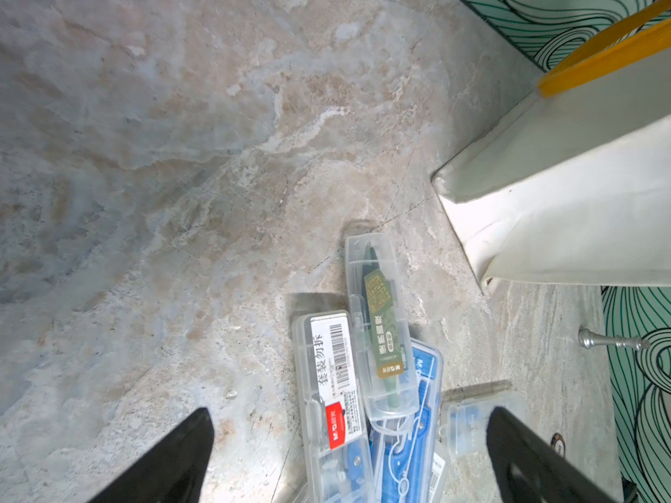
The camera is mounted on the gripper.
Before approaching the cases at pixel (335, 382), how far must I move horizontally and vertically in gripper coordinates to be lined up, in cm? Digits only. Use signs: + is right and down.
[-1.0, 7.0]
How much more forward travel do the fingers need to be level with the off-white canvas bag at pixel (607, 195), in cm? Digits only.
16.3
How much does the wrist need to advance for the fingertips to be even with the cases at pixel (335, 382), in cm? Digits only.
7.2
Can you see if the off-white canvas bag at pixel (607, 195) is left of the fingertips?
No
